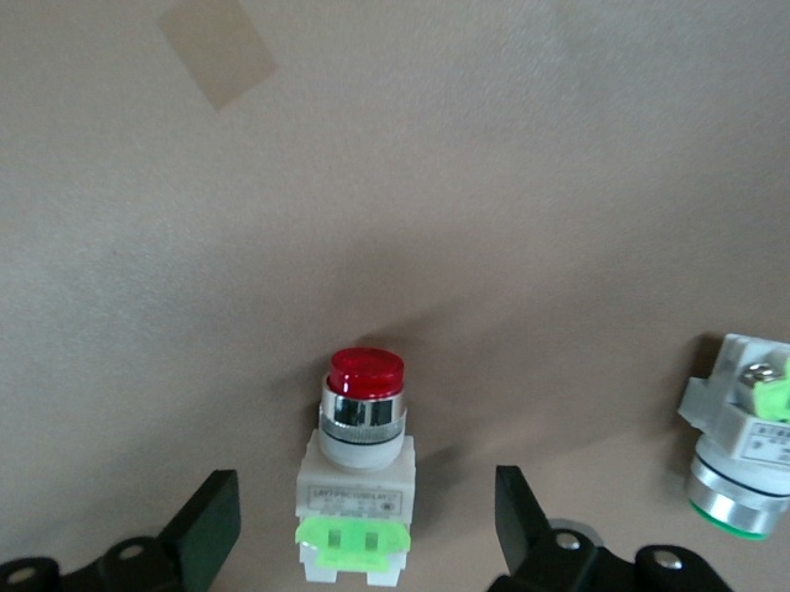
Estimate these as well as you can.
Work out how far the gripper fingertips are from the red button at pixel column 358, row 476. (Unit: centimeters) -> Approx. 1.6 centimeters
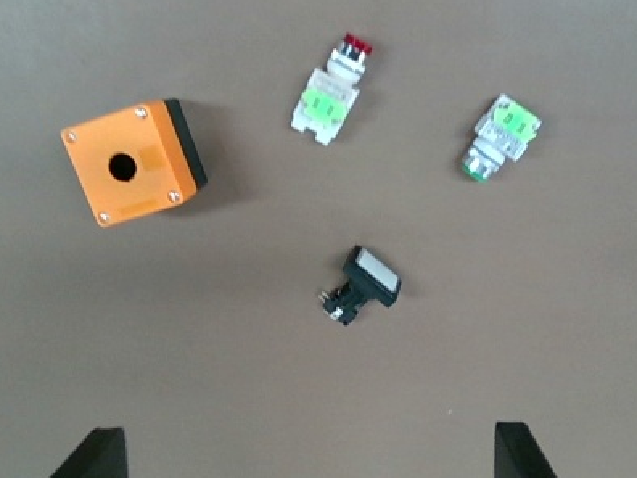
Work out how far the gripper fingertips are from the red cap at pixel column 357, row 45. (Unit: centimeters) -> Approx. 35.8 centimeters
